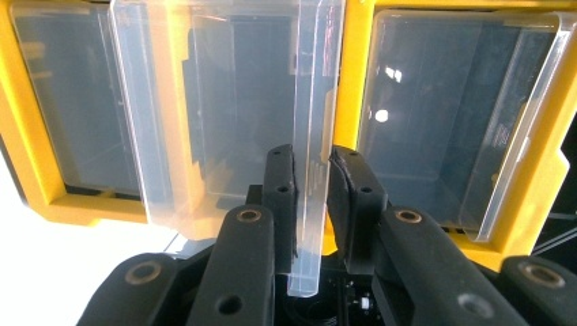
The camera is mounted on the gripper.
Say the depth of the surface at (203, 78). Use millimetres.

166

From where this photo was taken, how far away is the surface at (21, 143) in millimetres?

171

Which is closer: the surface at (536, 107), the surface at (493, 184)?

surface at (536, 107)

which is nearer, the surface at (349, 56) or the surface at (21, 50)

surface at (349, 56)

